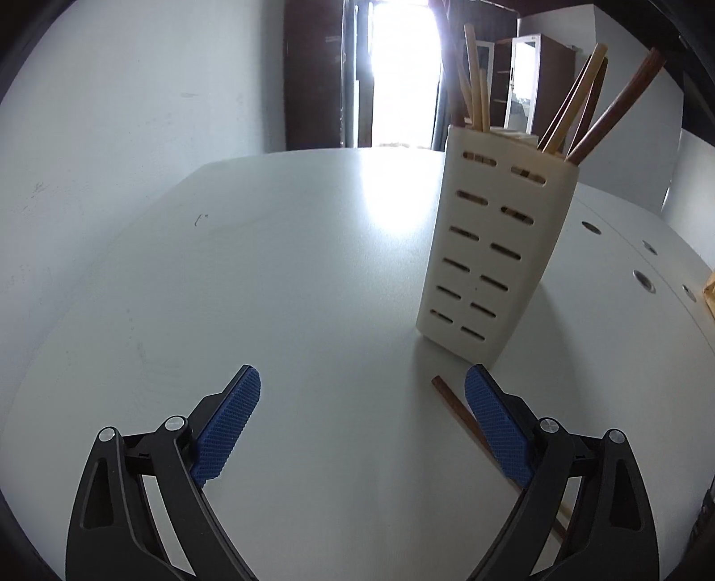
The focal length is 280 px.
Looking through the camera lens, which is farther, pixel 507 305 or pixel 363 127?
pixel 363 127

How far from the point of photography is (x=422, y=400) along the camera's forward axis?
191 mm

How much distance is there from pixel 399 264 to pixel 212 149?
3.411ft

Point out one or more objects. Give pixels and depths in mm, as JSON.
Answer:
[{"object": "dark brown wooden chopstick", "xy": [452, 402], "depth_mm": 188}, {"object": "white tabletop", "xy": [277, 267], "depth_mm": 308}]

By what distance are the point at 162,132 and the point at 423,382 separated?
3.058 ft

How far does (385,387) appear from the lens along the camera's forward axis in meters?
0.200

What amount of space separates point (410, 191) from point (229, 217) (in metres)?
0.340

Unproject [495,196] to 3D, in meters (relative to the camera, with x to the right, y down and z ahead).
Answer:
(0.073, -0.053, 0.130)

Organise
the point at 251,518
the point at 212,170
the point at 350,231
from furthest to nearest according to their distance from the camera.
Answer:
the point at 212,170, the point at 350,231, the point at 251,518

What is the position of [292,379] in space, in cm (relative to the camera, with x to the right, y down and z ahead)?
(-5.4, 6.6, 20.3)

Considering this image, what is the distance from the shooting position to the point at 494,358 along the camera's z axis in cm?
19.7

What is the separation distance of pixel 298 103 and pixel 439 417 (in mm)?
2349

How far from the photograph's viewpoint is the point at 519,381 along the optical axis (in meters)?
0.199

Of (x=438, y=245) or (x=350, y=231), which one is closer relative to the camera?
(x=438, y=245)

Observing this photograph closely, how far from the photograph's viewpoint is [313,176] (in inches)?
22.04

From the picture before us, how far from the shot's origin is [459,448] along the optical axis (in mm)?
161

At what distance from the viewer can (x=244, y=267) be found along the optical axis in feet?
1.011

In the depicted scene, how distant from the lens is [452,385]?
20.0cm
